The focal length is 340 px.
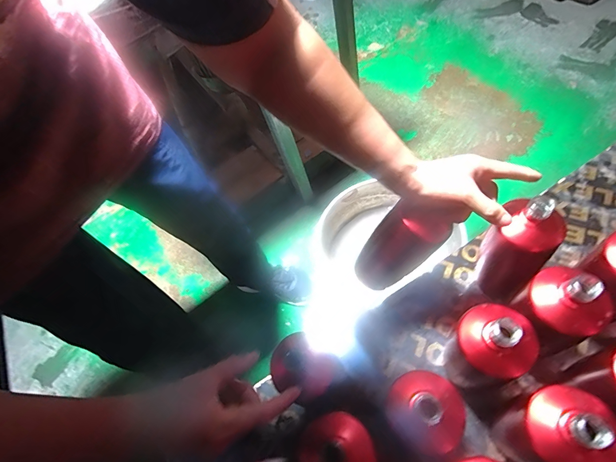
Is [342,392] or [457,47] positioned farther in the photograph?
[457,47]

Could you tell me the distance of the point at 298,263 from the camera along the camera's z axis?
1.04m

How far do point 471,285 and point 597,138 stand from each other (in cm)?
82.8

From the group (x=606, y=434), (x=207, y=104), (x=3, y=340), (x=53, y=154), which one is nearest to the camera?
(x=606, y=434)

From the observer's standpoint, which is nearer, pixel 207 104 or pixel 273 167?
pixel 273 167

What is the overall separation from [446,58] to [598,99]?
52.6 centimetres

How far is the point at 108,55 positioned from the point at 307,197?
0.71 metres

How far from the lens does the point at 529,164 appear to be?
1.09m

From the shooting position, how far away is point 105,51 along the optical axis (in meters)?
0.44

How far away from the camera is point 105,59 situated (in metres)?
0.44

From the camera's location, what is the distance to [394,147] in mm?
384

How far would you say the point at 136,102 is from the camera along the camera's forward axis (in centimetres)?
48.2

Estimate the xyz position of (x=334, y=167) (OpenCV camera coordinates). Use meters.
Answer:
(0.089, -0.213, 1.148)

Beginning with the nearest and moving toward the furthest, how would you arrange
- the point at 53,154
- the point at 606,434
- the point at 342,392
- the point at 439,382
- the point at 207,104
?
the point at 606,434, the point at 439,382, the point at 53,154, the point at 342,392, the point at 207,104

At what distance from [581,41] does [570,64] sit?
128mm

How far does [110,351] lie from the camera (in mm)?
534

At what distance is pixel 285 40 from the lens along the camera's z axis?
0.31 metres

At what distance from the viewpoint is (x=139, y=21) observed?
1.906 feet

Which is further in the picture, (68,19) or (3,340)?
(3,340)

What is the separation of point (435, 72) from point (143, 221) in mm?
1250

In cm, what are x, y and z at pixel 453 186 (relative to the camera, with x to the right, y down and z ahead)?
(16.4, -5.0, 38.4)

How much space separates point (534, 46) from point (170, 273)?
1.55 m

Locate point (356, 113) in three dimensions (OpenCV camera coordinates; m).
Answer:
(0.051, -0.124, 0.360)
